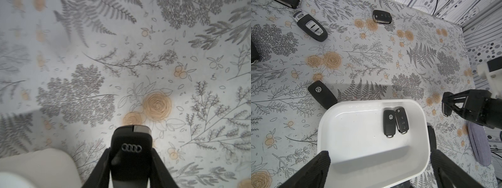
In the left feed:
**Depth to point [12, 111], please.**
It's 191 millimetres away.

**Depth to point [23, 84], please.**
It's 181 millimetres away.

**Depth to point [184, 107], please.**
It's 140 millimetres away.

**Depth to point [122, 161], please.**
It's 82 millimetres away.

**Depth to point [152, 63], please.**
It's 142 millimetres away.

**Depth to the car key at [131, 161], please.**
It's 81 millimetres away.

